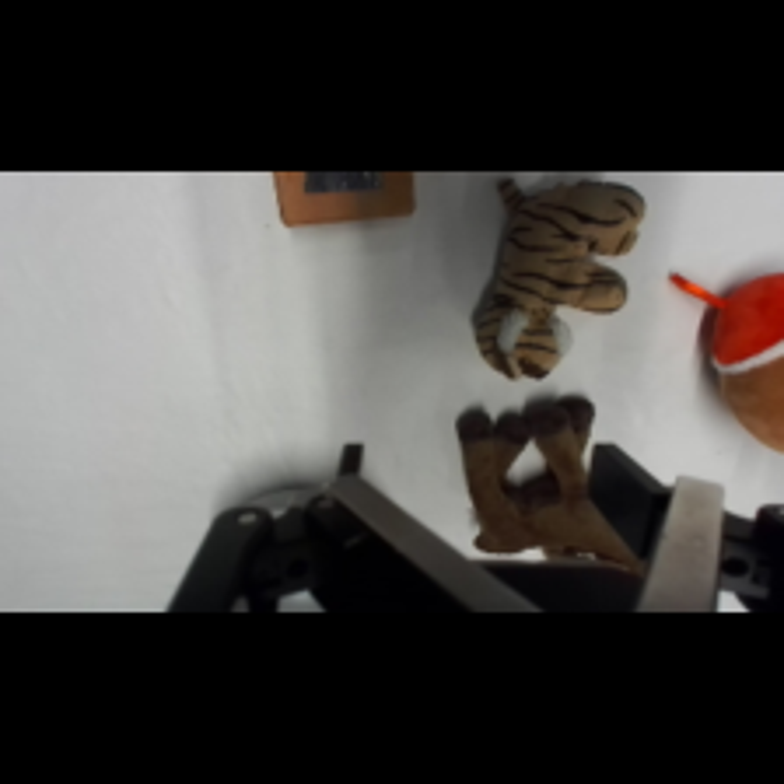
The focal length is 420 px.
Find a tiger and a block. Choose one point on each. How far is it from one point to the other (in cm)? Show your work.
Tiger: pixel (551, 264), depth ≈ 27.6 cm
Block: pixel (344, 194), depth ≈ 27.7 cm
Gap across the image ≈ 14.2 cm
Depth gap = 27.7 - 27.6 = 0.1 cm
Straight-line distance = sqrt(gap across the image^2 + depth gap^2) = sqrt(14.2^2 + 0.1^2) = 14.2 cm
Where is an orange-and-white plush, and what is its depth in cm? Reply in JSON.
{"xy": [754, 341], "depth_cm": 30.0}
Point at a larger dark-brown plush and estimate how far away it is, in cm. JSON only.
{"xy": [526, 481], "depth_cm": 39.1}
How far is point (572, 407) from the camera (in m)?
0.36
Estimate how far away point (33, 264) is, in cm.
32.7
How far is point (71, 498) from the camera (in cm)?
40.6
